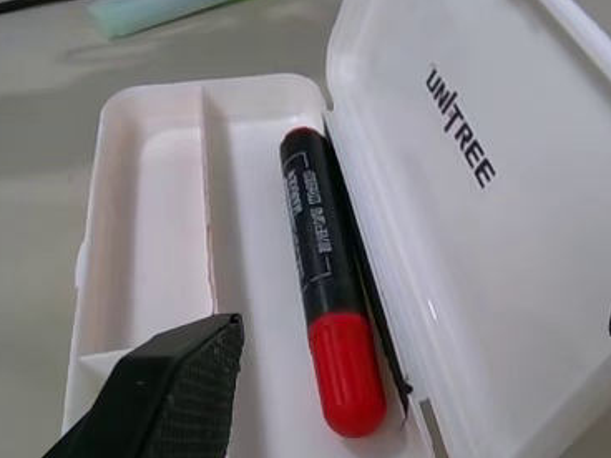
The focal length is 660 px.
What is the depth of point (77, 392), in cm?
15.3
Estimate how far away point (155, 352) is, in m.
0.080
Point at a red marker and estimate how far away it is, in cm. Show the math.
Location: (324, 279)
Endpoints: (301, 287), (362, 277)
Size in pixels = √((362 − 301)² + (287 − 277)²) = 62 px
Actual size ≈ 1.7 cm
Depth = focal length × actual size / size in pixels = 660 × 1.7 / 62 = 18.1 cm
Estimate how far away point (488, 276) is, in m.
0.147
